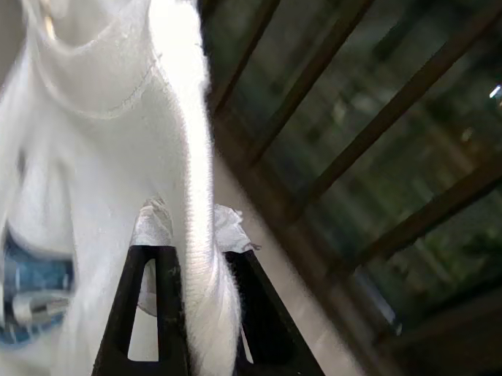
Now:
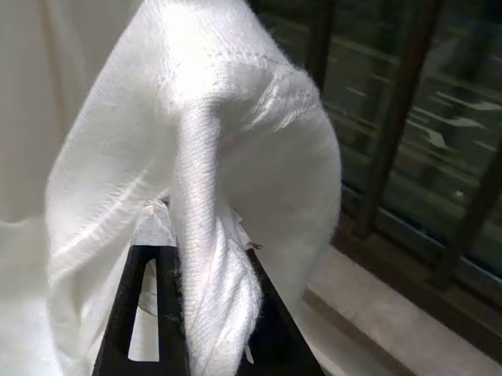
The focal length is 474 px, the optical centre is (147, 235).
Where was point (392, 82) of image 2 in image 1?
[316, 48]
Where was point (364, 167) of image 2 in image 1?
[270, 111]
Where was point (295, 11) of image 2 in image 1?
out of view
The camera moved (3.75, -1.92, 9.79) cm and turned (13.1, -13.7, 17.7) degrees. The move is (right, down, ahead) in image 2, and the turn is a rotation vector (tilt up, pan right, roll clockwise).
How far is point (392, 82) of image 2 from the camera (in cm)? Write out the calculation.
In image 1: (316, 48)
Lens distortion: small
Without the rotation = (316, 48) rotated by (-13.1, 13.7, -17.7) degrees = (384, 91)
Shift in y = 91 − 82 = 9 px, too small to triangulate
Depth ≈ 58.0 cm
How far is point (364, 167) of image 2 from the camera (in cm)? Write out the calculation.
In image 1: (270, 111)
Lens distortion: small
Without the rotation = (270, 111) rotated by (-13.1, 13.7, -17.7) degrees = (361, 165)
Shift in x = 361 − 364 = -3 px, too small to triangulate
Depth ≈ 70.0 cm
